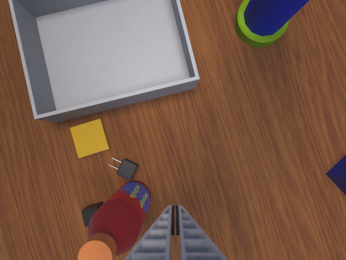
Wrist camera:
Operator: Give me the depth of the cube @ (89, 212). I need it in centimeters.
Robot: 30.5 centimeters
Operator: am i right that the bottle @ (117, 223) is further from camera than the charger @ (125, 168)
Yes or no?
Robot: no
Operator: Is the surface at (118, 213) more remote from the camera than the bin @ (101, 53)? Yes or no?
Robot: no
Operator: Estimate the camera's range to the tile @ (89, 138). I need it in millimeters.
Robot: 329 millimeters
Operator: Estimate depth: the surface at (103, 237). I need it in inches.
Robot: 6.7 inches
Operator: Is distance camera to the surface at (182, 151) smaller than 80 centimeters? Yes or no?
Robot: yes
